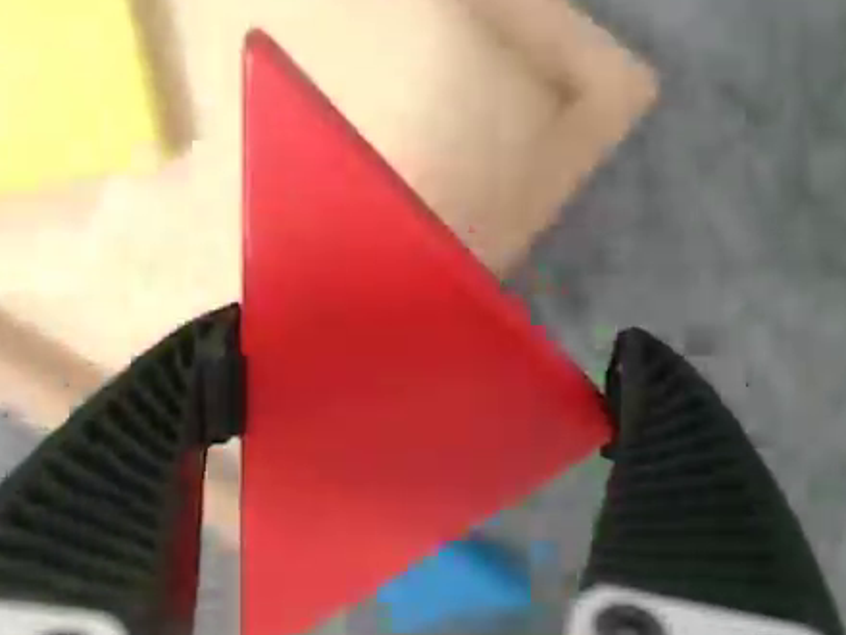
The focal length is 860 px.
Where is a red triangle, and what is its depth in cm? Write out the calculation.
Location: (412, 405)
Edges: (243, 347), (554, 347)
Size in pixels = 554 - 243 = 311 px
Physical size ~ 4.1 cm
Depth = focal length * physical size / size in pixels = 860 * 4.1 / 311 = 11.3 cm
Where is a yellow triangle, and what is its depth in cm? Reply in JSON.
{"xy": [6, 81], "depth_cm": 14.8}
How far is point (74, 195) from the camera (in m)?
0.163
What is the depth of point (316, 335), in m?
0.114
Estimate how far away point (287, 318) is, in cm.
11.3
